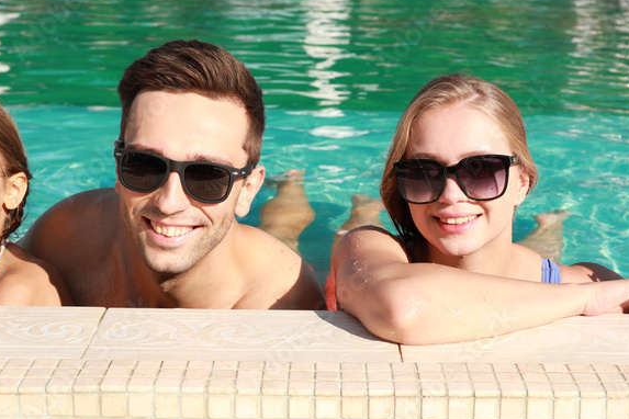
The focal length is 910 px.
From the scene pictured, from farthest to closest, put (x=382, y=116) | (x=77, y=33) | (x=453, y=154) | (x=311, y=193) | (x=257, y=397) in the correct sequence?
1. (x=77, y=33)
2. (x=382, y=116)
3. (x=311, y=193)
4. (x=453, y=154)
5. (x=257, y=397)

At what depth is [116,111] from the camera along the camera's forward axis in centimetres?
669

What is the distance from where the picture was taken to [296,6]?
38.7ft

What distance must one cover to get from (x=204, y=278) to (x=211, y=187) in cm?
33

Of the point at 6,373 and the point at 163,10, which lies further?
the point at 163,10

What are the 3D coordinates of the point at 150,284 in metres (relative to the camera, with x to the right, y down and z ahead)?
(-0.43, 0.20, 2.42)

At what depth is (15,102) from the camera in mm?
6902

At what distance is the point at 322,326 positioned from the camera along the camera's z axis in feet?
6.43

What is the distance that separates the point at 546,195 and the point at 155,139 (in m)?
3.69

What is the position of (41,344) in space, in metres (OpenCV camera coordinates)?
(-0.54, 0.27, 1.84)

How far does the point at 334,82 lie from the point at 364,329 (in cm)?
590

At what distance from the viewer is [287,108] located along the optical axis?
6.93m

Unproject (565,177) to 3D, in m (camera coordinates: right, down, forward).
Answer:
(1.55, -0.20, 5.51)

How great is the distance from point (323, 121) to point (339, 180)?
1.09 meters

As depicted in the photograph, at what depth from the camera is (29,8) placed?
36.1 ft

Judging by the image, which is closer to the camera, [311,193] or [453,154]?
[453,154]

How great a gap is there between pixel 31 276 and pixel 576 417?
5.07 feet

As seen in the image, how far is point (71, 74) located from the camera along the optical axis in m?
7.77

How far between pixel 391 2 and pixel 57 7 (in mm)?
4265

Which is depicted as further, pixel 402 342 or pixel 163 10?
pixel 163 10

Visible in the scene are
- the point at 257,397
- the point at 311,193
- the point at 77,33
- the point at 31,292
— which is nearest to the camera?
the point at 257,397

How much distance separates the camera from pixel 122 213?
229cm

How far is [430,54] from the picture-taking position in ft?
28.1
